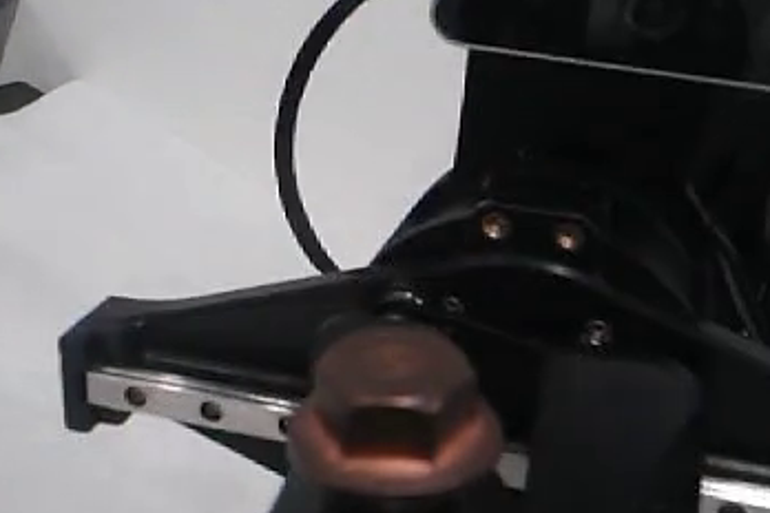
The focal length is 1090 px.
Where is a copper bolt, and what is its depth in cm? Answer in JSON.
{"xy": [392, 421], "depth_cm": 10.2}
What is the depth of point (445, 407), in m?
0.103
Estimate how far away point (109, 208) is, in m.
0.700
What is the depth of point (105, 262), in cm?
64.1
